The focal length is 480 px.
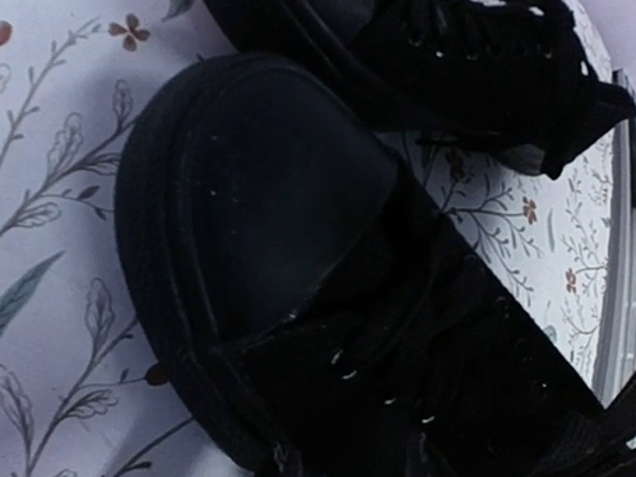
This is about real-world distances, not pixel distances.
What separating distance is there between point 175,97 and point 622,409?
131 mm

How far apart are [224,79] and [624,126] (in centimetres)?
53.7

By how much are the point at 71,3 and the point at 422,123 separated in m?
0.125

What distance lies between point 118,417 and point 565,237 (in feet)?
0.918

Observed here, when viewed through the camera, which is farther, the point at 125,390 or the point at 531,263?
the point at 531,263

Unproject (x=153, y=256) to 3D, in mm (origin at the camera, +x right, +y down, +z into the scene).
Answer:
(-33, 4, 91)

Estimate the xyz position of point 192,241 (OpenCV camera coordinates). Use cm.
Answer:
(-2.4, 0.1, 8.9)

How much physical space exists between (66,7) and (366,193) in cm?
10.1

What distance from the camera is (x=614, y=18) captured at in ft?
1.806

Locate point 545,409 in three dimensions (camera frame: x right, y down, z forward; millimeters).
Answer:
(67, 52, 124)

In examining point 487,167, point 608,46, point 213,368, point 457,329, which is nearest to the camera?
point 213,368

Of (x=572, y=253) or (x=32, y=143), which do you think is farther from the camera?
(x=572, y=253)

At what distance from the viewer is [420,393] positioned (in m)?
0.113

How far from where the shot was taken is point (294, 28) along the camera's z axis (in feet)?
0.395

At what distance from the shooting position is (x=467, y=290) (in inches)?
4.60

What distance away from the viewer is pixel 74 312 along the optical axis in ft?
0.337

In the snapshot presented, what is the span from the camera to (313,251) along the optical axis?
0.326ft

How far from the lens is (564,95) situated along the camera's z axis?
174 mm

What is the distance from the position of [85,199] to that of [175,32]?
61 mm

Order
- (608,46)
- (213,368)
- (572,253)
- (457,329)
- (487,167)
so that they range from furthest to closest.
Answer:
(608,46) → (572,253) → (487,167) → (457,329) → (213,368)

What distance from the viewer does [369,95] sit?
14.4 cm

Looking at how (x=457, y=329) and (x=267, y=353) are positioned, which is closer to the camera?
(x=267, y=353)

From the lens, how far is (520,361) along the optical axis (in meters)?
0.126
